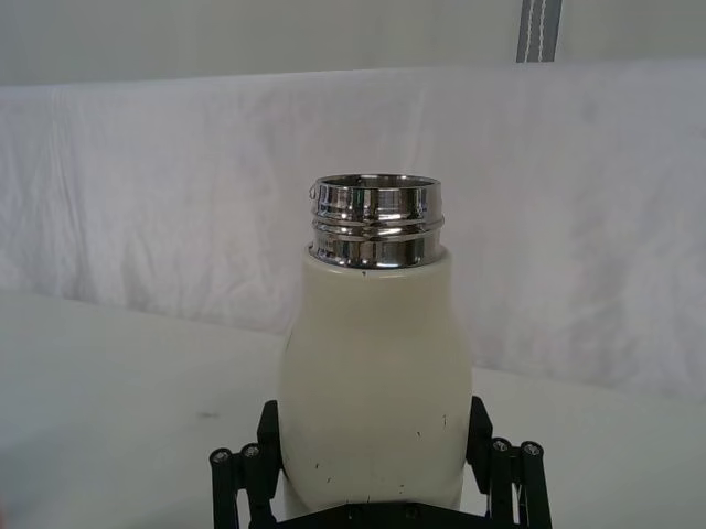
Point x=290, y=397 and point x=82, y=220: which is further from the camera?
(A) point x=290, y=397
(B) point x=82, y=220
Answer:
(B) point x=82, y=220
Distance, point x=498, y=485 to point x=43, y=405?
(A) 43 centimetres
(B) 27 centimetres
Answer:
(A) 43 centimetres
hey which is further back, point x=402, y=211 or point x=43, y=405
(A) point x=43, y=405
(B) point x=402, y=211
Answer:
(A) point x=43, y=405
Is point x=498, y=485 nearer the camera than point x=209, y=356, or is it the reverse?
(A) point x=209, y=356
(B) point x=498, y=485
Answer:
(B) point x=498, y=485
